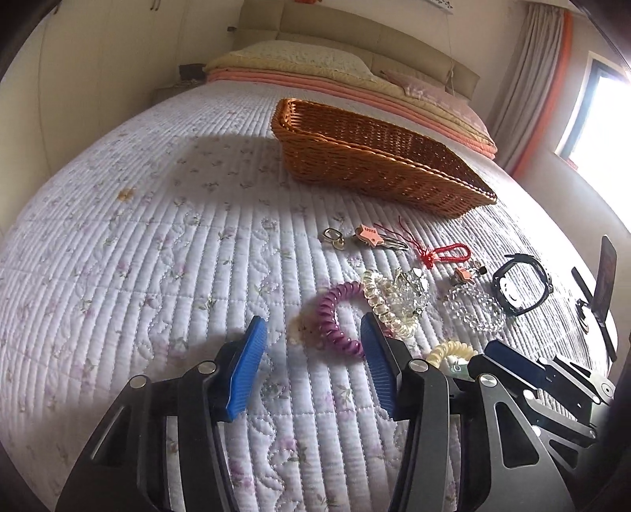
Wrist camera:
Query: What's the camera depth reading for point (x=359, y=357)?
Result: roughly 131mm
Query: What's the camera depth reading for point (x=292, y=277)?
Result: roughly 160mm
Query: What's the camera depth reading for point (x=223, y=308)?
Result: roughly 132mm
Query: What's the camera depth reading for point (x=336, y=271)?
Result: roughly 173mm
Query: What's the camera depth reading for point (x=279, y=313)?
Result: roughly 139mm
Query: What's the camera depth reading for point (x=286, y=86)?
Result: roughly 885mm
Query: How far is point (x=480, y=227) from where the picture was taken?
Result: roughly 301mm
